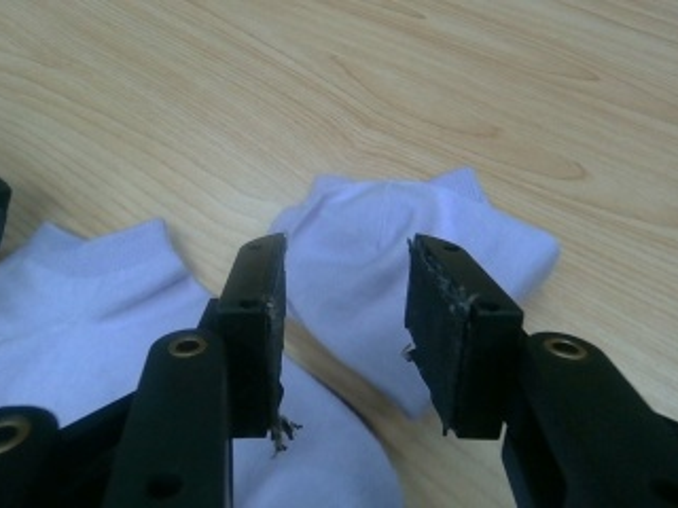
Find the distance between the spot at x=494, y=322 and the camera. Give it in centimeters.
~7.4 cm
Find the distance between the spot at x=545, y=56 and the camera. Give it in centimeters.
~25.2 cm
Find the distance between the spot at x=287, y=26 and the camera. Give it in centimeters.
~26.5 cm
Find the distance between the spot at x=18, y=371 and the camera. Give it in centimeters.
~15.9 cm
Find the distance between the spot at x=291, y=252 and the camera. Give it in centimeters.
~17.4 cm
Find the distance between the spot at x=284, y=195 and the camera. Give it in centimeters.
~20.6 cm
